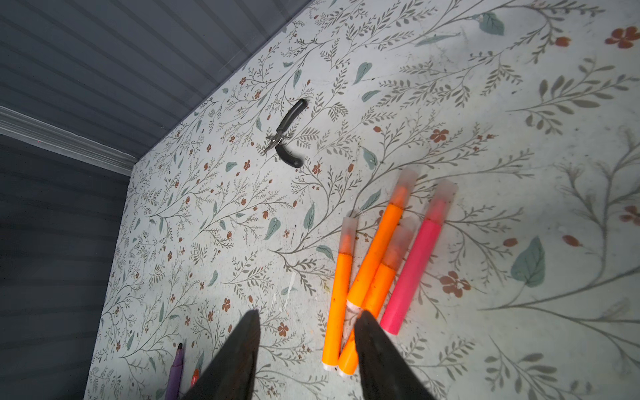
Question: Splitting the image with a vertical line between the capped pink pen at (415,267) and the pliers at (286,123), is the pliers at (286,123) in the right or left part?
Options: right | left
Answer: left

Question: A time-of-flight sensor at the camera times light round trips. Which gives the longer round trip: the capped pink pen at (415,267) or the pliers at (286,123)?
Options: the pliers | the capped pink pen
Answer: the pliers

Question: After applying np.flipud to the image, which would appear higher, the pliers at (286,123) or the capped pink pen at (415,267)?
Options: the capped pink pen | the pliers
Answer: the capped pink pen

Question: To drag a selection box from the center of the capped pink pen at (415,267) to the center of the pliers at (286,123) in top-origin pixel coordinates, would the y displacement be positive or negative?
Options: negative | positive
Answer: negative

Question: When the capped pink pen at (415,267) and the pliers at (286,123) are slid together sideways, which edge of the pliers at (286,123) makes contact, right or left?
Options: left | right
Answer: right

